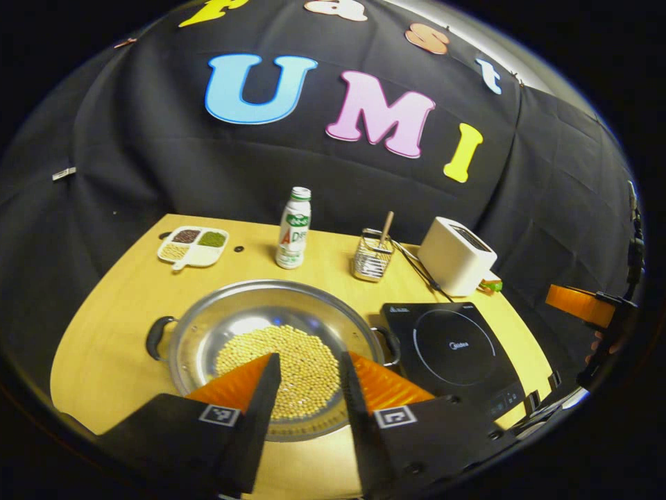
(1) Depth ordering question: the surface at (x=210, y=237) in front of the surface at (x=245, y=338) relative to the camera?
Solution: Nope
(2) Quick sanity check: the surface at (x=447, y=344) more than 10 centimetres out from the camera?
Solution: Yep
(3) Please report how much more distance separates the camera from the surface at (x=400, y=273) than from the surface at (x=336, y=414). Use cm. No need to be exact. Spell it out.
Solution: Forty centimetres
